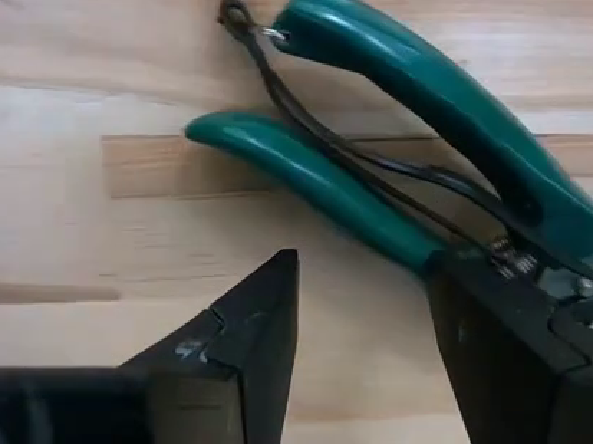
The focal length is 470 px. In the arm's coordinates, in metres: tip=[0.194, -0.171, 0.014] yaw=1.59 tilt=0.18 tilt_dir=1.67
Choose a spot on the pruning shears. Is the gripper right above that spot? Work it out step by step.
Pruning shears: at (478, 127)
Spot straight below the gripper: (345, 237)
Gap right in the picture ≈ 0.023 m
Gap up in the picture ≈ 0.035 m
Picture right, in the arm's axes = (cos(yaw), sin(yaw)) = (cos(1.59), sin(1.59)) = (-0.019, 1.000)
Picture up, in the arm's axes = (-sin(yaw), cos(yaw)) = (-1.000, -0.019)
Move = gap right × picture right + gap up × picture up = 0.023 × (-0.019, 1.000) + 0.035 × (-1.000, -0.019) = (-0.035, 0.022) m
Target = tip + move = (0.194, -0.171) + (-0.035, 0.022) = (0.159, -0.149) m
Length of the move = √((-0.035)² + 0.022²) = 0.041 m
Lined up (within 0.02 m)? 0.041 ≥ 0.02, so no
